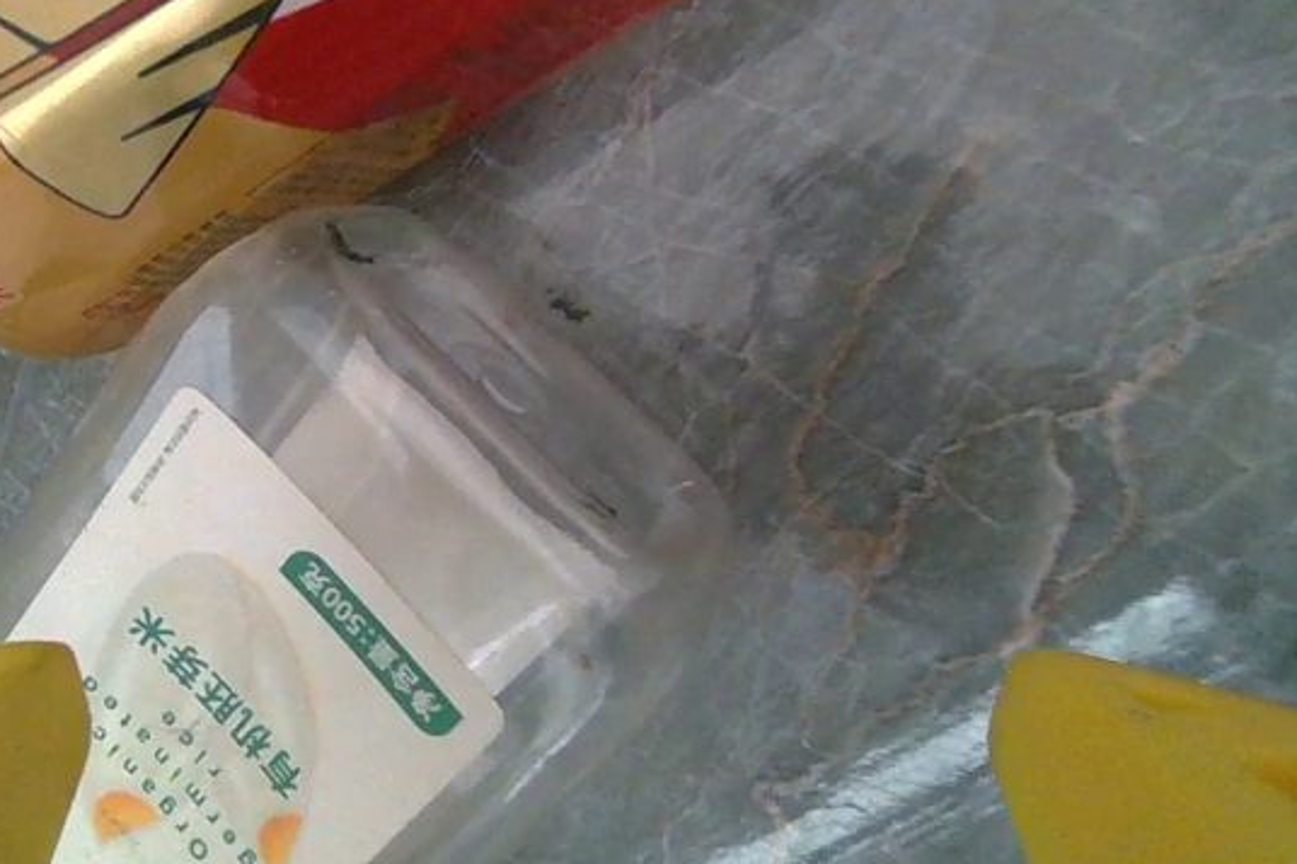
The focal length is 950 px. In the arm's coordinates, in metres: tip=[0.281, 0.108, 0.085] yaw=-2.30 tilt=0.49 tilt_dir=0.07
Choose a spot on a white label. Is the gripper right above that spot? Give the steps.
White label: at (281, 715)
Where the gripper would land: (606, 603)
Gap right in the picture ≈ -0.044 m
Gap up in the picture ≈ -0.020 m
Picture right, in the arm's axes = (cos(yaw), sin(yaw)) = (cos(-2.30), sin(-2.30)) = (-0.666, -0.746)
Picture up, in the arm's axes = (-sin(yaw), cos(yaw)) = (0.746, -0.666)
Move = gap right × picture right + gap up × picture up = -0.044 × (-0.666, -0.746) + (-0.020) × (0.746, -0.666) = (0.014, 0.046) m
Goal = tip + move = (0.281, 0.108) + (0.014, 0.046) = (0.295, 0.154) m
Length of the move = √(0.014² + 0.046²) = 0.048 m
Lined up (within 0.02 m)? 0.048 ≥ 0.02, so no
